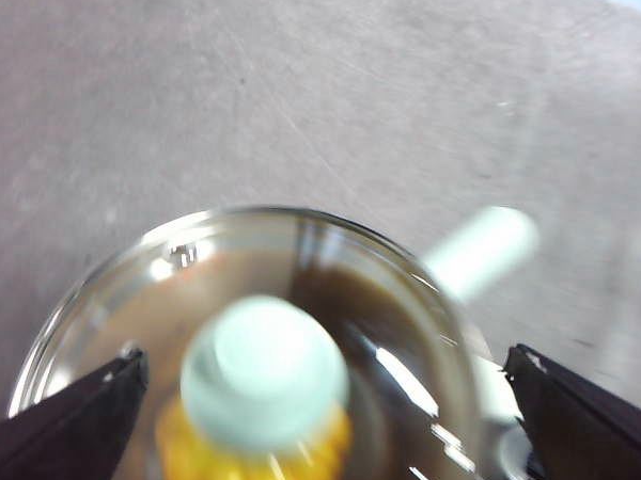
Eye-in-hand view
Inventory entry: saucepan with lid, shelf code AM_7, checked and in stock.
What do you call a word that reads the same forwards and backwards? A palindrome
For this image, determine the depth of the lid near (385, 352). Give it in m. The camera is 0.193 m from the lid near (385, 352).
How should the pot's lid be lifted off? By its knob, gently and straight up
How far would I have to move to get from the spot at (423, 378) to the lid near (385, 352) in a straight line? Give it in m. My estimate is 0.018 m.
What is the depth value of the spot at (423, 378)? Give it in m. Approximately 0.183 m.
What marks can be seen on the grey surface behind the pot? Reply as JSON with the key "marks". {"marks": "faint thin scratches"}
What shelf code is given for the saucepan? AM_7
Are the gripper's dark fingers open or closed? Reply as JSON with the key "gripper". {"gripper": "open"}
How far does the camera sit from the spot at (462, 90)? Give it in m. Around 0.488 m.
